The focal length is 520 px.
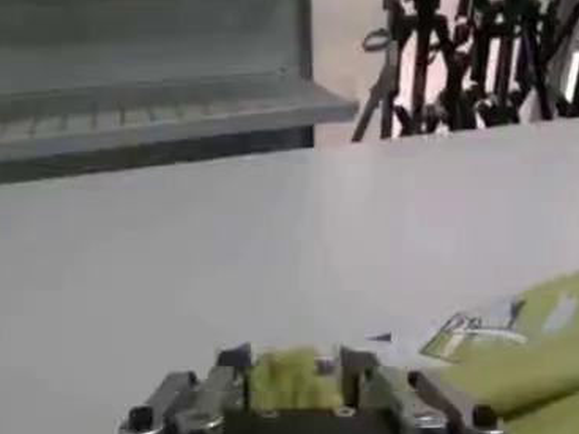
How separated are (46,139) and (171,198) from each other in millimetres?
569

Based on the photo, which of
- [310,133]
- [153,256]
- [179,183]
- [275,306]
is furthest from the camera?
[310,133]

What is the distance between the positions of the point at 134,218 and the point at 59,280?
0.356ft

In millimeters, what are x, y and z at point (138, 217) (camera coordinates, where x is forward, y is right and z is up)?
(467, -138, 0)

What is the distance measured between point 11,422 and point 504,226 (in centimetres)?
38.2

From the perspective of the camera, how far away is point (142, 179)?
0.555 metres

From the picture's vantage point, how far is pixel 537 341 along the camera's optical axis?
300 millimetres

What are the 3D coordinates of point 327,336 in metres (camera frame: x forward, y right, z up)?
(0.308, 0.022, -0.071)

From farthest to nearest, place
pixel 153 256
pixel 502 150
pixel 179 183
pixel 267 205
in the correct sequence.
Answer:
pixel 502 150 > pixel 179 183 > pixel 267 205 > pixel 153 256

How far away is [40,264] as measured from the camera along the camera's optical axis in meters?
0.391

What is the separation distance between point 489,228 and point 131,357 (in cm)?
30.3

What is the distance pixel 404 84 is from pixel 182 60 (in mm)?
575

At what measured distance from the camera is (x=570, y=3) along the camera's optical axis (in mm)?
1528

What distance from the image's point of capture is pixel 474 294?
34.6 centimetres

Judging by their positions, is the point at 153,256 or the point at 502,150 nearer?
the point at 153,256

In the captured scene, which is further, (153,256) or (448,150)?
(448,150)

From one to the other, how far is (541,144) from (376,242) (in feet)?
1.115

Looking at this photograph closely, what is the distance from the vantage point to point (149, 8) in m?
1.248

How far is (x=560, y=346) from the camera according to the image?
0.949 ft

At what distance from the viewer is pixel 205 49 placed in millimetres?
1327

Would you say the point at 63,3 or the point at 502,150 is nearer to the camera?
the point at 502,150

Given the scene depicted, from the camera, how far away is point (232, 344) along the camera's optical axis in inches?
11.84

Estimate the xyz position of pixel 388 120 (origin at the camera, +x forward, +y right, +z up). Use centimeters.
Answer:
(104.3, 19.4, 18.9)
